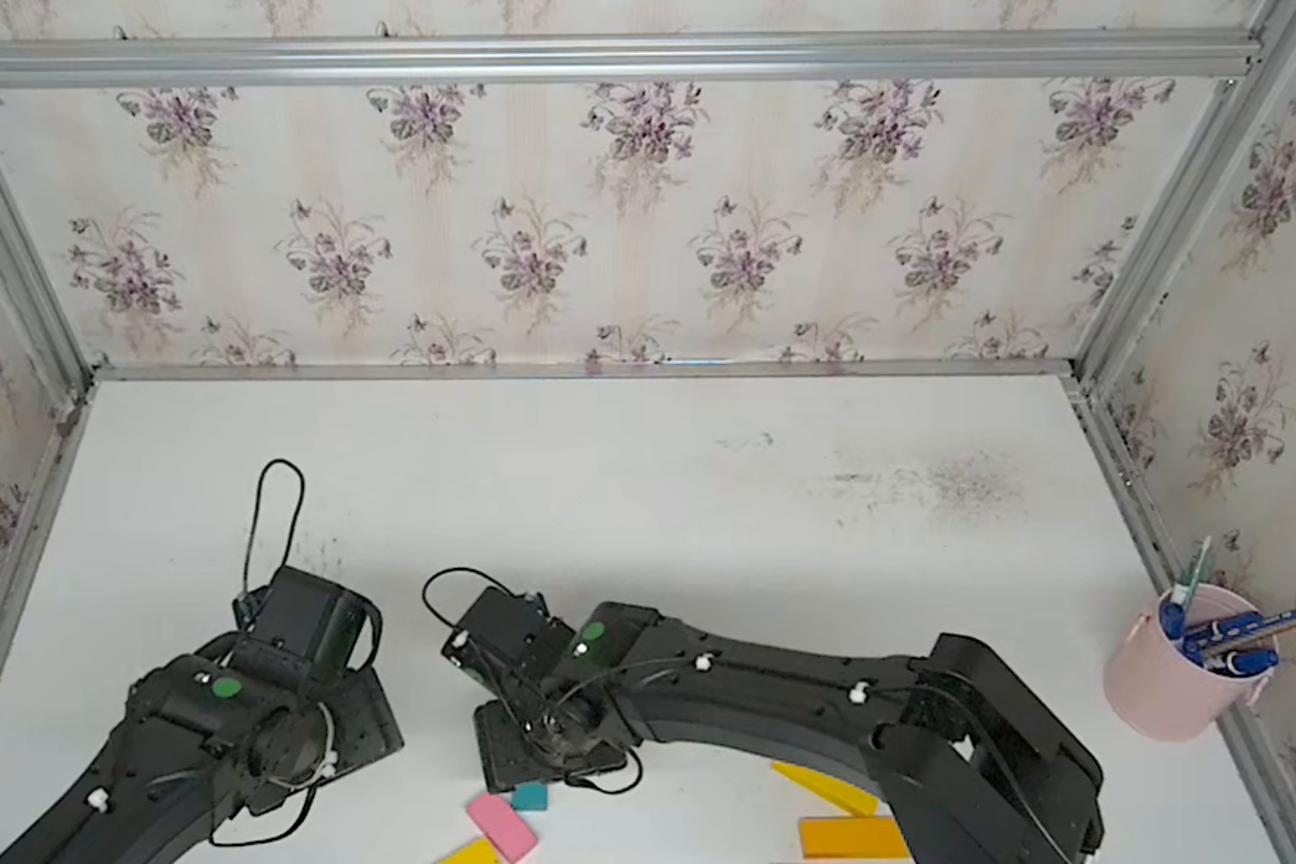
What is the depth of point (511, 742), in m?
0.811
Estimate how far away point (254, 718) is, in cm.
57.1
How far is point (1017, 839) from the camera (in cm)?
50.4
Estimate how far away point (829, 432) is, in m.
1.177
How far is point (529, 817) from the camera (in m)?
0.896
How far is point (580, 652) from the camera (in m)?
0.669
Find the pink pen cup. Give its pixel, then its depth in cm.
(1154, 690), 89.3 cm
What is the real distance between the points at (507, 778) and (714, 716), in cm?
25.5
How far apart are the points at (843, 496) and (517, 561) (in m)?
0.348
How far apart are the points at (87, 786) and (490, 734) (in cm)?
34.4
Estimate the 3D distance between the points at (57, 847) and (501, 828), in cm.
46.1
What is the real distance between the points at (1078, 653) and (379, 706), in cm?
63.3
